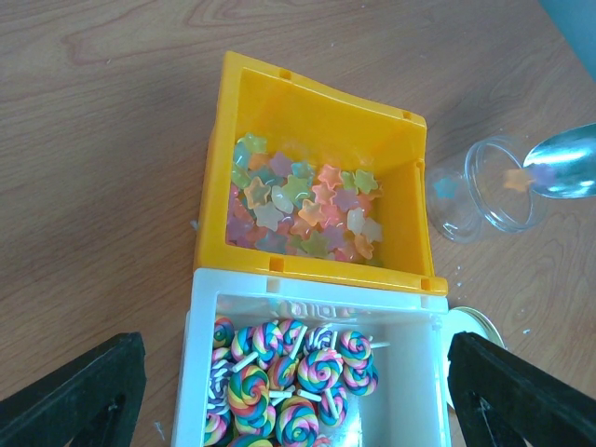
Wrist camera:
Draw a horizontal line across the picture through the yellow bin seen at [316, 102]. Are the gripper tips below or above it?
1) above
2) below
2
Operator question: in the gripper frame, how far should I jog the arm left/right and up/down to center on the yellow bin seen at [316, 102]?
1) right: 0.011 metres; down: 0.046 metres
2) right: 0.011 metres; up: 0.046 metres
2
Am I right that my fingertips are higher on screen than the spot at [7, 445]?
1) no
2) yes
2
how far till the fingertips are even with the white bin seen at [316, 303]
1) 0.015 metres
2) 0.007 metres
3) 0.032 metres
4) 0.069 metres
4
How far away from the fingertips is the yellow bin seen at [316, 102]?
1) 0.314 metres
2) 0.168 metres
2
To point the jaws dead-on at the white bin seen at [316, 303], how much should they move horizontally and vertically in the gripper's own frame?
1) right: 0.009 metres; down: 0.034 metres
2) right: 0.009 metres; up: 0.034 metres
1
